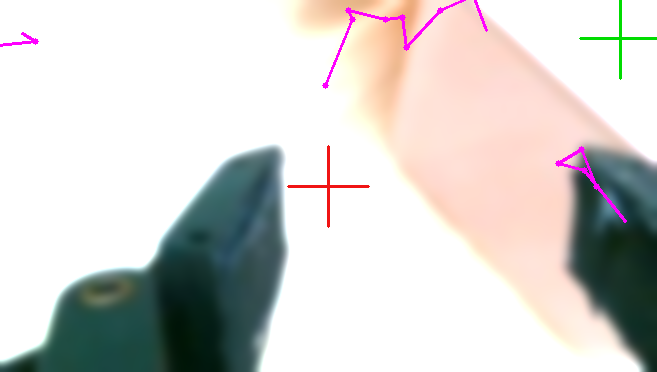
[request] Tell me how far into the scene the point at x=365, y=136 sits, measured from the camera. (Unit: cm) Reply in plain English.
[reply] The point at x=365, y=136 is at a depth of 26.6 centimeters.
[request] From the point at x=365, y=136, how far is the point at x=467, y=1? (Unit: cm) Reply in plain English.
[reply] The real-world distance between the point at x=365, y=136 and the point at x=467, y=1 is approximately 12.7 centimeters.
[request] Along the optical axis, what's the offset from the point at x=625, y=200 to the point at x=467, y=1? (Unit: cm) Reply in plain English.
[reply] Behind the point at x=625, y=200, at a greater camera distance, sits the point at x=467, y=1, by 6.1 centimeters.
